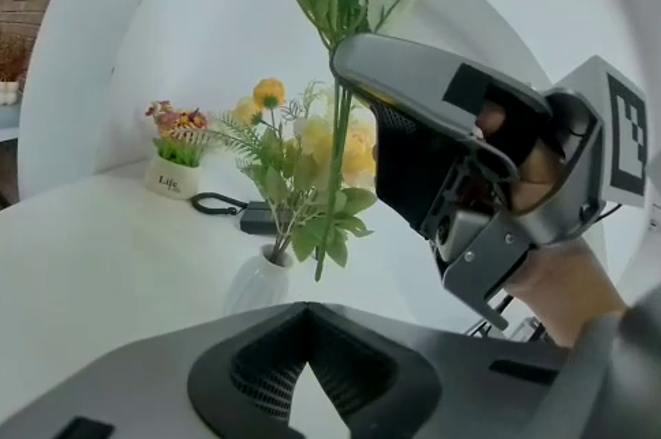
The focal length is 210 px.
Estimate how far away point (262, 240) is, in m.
0.441
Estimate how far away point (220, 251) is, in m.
0.347
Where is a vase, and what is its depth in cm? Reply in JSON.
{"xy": [260, 285], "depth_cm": 18.8}
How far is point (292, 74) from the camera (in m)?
0.440
